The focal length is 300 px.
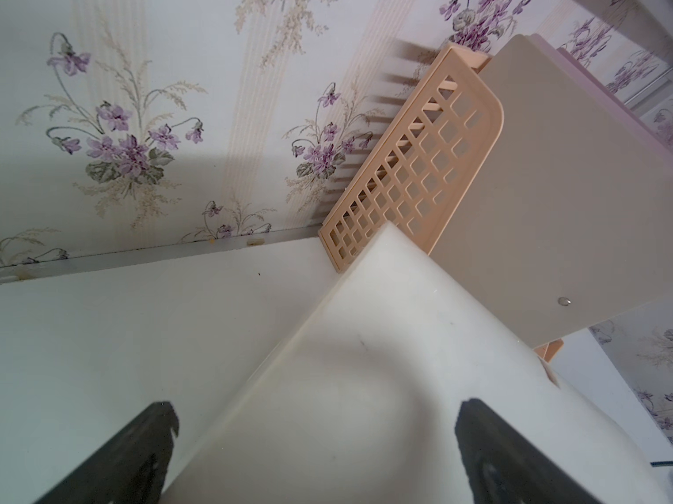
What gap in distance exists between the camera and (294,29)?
0.236m

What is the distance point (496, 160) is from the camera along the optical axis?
301mm

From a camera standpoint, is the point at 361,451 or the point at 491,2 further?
the point at 491,2

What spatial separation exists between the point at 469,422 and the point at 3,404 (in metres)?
0.336

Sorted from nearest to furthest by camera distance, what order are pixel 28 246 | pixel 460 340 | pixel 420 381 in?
pixel 420 381 < pixel 460 340 < pixel 28 246

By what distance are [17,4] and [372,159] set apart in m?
0.294

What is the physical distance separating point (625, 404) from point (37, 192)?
37.29 inches

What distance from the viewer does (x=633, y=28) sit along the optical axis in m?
0.450

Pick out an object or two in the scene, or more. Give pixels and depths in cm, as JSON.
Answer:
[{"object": "white shell", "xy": [381, 375], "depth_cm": 11.6}]

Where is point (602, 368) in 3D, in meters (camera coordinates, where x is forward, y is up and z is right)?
(0.640, -0.220, 0.534)

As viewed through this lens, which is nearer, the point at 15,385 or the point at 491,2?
the point at 15,385

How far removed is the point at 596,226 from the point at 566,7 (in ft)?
0.886

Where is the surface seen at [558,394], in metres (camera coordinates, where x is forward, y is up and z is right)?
(0.153, -0.065, 0.107)

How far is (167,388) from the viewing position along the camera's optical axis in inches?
10.89

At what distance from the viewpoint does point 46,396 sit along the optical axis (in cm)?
23.4

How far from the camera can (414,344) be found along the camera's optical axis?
0.426ft

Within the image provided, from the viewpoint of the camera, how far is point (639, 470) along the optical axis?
5.95 inches

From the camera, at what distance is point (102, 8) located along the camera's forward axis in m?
0.172
